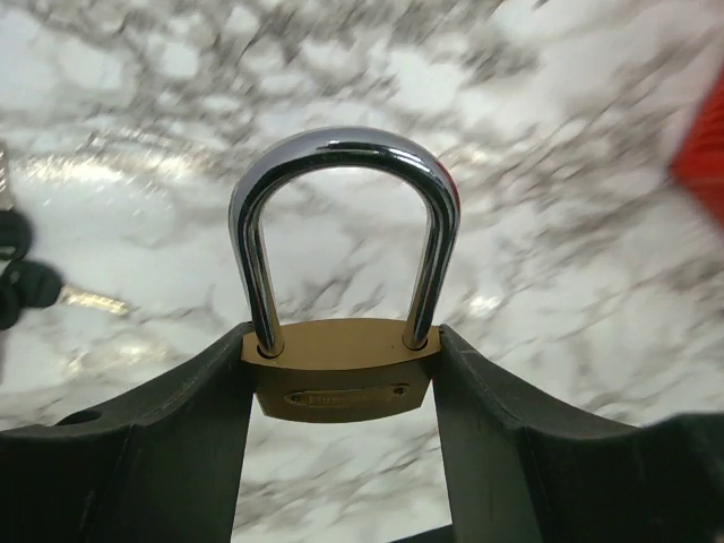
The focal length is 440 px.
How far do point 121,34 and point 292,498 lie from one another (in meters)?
0.32

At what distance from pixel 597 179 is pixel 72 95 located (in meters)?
0.38

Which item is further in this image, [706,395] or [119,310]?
[706,395]

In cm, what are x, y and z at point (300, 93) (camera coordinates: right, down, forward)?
(-4.1, -11.6, 27.8)

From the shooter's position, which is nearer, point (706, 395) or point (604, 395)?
point (604, 395)

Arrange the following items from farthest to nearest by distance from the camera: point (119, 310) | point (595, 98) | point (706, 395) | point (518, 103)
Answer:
1. point (706, 395)
2. point (595, 98)
3. point (518, 103)
4. point (119, 310)

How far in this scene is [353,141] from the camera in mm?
90

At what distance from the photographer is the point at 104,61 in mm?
239

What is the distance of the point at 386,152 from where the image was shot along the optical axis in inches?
3.56

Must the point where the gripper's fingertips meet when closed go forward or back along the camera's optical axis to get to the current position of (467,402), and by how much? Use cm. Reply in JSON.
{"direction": "back", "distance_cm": 5.7}

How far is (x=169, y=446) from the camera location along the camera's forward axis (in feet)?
0.25

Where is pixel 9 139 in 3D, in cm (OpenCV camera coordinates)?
(-18.7, -7.2, 23.1)

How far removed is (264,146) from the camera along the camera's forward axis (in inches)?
10.86

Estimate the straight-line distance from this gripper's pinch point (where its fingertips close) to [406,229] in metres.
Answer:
0.18

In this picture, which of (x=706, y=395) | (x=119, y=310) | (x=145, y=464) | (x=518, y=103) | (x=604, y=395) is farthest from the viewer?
(x=706, y=395)

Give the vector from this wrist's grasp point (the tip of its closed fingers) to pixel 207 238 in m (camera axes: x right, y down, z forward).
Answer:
(-0.091, -0.043, 0.125)

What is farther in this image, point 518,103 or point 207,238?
point 518,103

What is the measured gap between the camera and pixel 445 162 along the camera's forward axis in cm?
32.0

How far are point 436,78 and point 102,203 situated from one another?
0.750ft

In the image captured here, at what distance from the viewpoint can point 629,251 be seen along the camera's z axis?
15.77 inches

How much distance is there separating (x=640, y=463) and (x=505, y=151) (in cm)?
32.8

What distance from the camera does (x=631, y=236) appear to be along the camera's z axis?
39.9 centimetres

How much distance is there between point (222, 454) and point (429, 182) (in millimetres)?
78

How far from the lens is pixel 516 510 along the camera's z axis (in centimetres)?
6.6

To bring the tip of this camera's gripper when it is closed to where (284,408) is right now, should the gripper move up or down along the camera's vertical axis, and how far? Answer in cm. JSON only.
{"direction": "down", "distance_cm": 2.1}

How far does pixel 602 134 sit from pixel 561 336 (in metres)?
0.17

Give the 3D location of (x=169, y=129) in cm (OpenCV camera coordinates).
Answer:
(-11.4, -8.6, 25.6)
